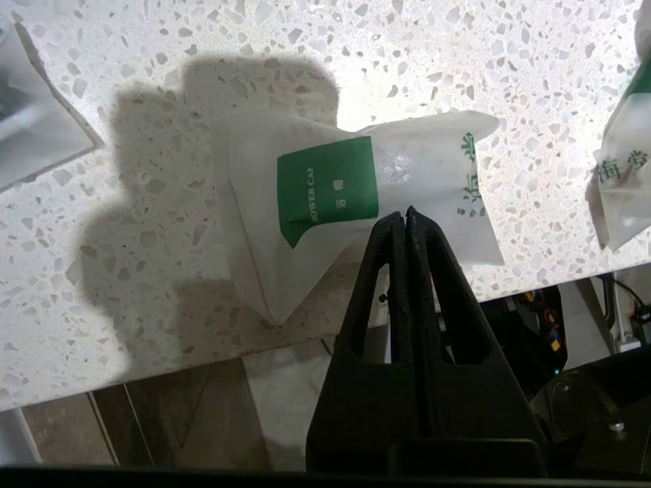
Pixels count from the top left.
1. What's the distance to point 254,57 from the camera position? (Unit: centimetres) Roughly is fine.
14cm or so.
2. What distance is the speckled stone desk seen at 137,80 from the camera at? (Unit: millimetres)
It's roughly 139mm from the lens.
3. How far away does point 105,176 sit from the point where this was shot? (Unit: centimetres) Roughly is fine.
Point 105,176 sits about 15cm away.
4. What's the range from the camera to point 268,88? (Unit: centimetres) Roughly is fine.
Around 14cm.
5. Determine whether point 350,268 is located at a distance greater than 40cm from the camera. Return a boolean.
False
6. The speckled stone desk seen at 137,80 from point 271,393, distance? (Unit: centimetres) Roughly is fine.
approx 114cm
